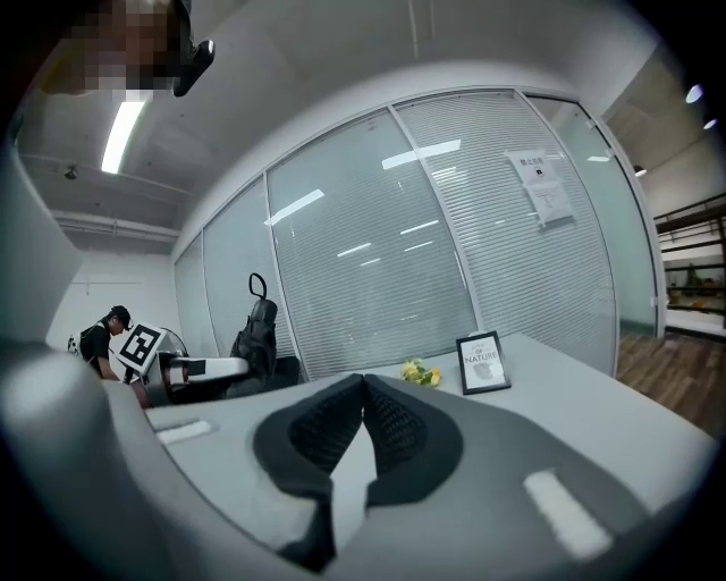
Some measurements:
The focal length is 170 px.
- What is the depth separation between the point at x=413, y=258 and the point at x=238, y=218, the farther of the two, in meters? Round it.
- Around 0.40 meters deeper.
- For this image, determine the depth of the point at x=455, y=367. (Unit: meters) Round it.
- I'd say 0.65 meters.
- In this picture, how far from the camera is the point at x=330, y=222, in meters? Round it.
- Depth: 1.01 meters.
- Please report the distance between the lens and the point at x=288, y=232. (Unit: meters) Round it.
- Maybe 1.11 meters.
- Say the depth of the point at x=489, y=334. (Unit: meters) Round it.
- Maybe 0.54 meters.
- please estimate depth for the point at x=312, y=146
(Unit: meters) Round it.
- I'd say 1.07 meters.
